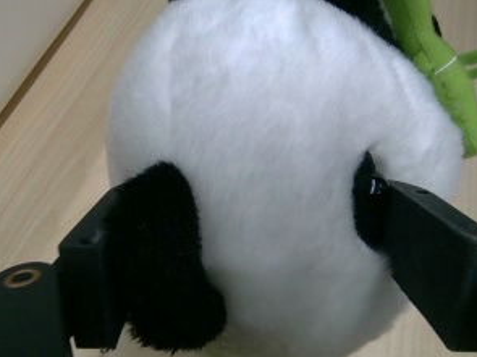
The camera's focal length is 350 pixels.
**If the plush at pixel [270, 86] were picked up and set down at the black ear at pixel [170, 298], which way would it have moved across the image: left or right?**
left

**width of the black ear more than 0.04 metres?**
nope

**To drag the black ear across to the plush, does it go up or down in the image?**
up

